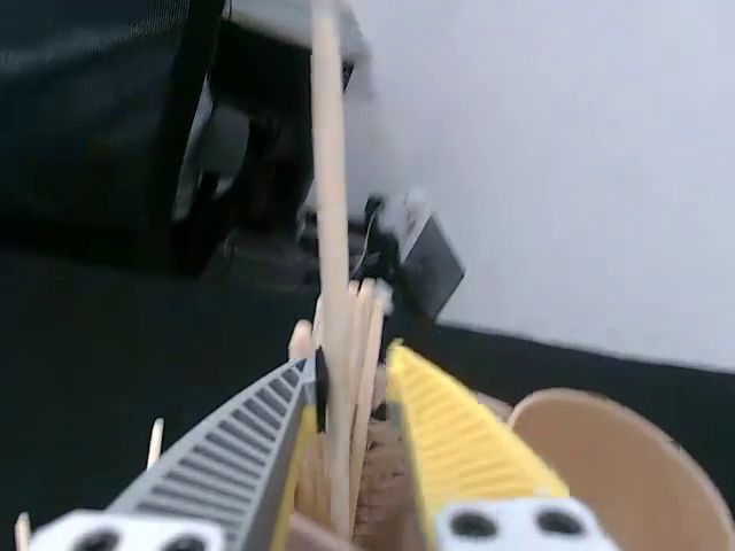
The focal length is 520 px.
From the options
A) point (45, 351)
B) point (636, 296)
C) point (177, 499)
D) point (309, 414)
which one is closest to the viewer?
point (177, 499)

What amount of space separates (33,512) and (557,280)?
90.6 cm

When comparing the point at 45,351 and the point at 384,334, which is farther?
the point at 384,334

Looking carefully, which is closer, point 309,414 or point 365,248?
point 309,414

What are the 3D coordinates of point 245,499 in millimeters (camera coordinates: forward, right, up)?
(81, -17, -36)

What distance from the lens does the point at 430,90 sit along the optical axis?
4.856ft

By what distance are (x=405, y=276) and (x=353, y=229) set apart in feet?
1.03

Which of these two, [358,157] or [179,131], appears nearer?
[179,131]

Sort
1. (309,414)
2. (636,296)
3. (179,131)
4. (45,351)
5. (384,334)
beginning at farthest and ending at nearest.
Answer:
(636,296)
(179,131)
(384,334)
(45,351)
(309,414)

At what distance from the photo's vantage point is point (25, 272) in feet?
1.26

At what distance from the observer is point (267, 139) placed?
5.153 feet

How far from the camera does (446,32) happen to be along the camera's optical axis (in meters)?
1.40

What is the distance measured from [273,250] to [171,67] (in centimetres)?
106.9

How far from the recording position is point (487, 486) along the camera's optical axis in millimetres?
85

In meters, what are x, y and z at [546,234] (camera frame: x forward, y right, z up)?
(1.025, 0.374, 0.067)

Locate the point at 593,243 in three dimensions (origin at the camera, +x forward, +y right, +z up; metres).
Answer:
(0.918, 0.417, 0.044)

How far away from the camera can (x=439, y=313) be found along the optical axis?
4.343 feet

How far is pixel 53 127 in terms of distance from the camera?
53.2 cm

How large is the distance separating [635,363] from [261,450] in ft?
1.96

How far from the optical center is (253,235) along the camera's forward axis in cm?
160.0

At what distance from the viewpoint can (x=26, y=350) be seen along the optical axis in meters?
0.34

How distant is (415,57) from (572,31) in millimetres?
516

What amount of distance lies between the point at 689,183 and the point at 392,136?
924 mm
